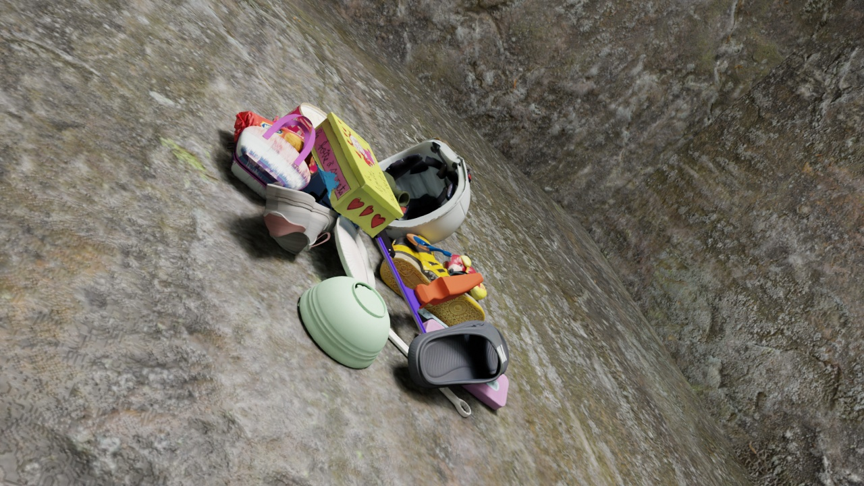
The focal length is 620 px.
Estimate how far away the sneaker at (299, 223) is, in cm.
100.6
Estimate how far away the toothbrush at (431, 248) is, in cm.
117.6
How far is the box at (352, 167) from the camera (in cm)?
112.9
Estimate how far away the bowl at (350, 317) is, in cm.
93.2
